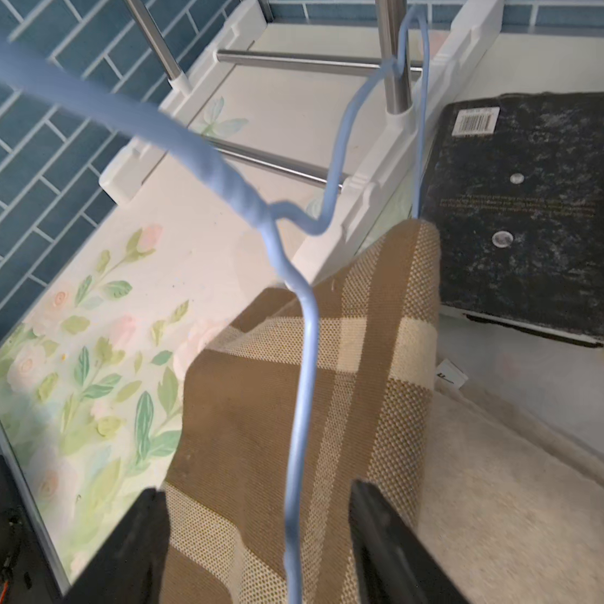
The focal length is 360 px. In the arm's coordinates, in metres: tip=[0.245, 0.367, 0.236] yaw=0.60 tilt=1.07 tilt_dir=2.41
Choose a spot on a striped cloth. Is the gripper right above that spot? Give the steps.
Striped cloth: at (379, 298)
Where the gripper would land: (368, 525)
Offset right in the picture ≈ 0.038 m
Offset up in the picture ≈ 0.083 m
Picture right, in the arm's axes = (cos(yaw), sin(yaw)) = (cos(0.60), sin(0.60)) = (0.825, 0.565)
Picture up, in the arm's axes = (-sin(yaw), cos(yaw)) = (-0.565, 0.825)
Move = offset right × picture right + offset up × picture up = 0.038 × (0.825, 0.565) + 0.083 × (-0.565, 0.825) = (-0.016, 0.090) m
Target = tip + move = (0.245, 0.367) + (-0.016, 0.090) = (0.229, 0.457) m
Distance to move = √((-0.016)² + 0.090²) = 0.091 m
Lined up (within 0.02 m)? 0.091 ≥ 0.02, so no
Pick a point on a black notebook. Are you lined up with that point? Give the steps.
Black notebook: at (526, 194)
Where the gripper would land: (368, 525)
Offset right in the picture ≈ 0.169 m
Offset up in the picture ≈ 0.227 m
Picture right, in the arm's axes = (cos(yaw), sin(yaw)) = (cos(0.60), sin(0.60)) = (0.825, 0.565)
Picture up, in the arm's axes = (-sin(yaw), cos(yaw)) = (-0.565, 0.825)
Move = offset right × picture right + offset up × picture up = 0.169 × (0.825, 0.565) + 0.227 × (-0.565, 0.825) = (0.011, 0.283) m
Target = tip + move = (0.245, 0.367) + (0.011, 0.283) = (0.256, 0.650) m
Distance to move = √(0.011² + 0.283²) = 0.283 m
Lined up (within 0.02 m)? 0.283 ≥ 0.02, so no
